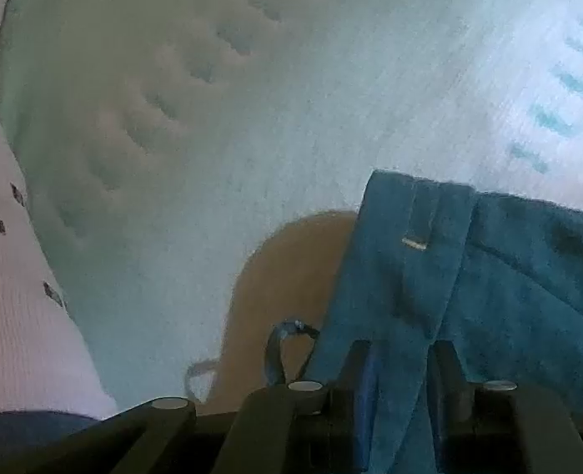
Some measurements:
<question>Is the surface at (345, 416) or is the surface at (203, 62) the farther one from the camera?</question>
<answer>The surface at (203, 62) is the farther one.</answer>
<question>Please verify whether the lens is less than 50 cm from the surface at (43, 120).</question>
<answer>Yes</answer>
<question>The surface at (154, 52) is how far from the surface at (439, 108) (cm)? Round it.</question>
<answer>I'd say 14 cm.</answer>
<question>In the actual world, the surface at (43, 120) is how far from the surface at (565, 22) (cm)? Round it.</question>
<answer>They're about 28 cm apart.</answer>
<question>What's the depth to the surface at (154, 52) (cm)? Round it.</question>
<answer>Approximately 30 cm.</answer>
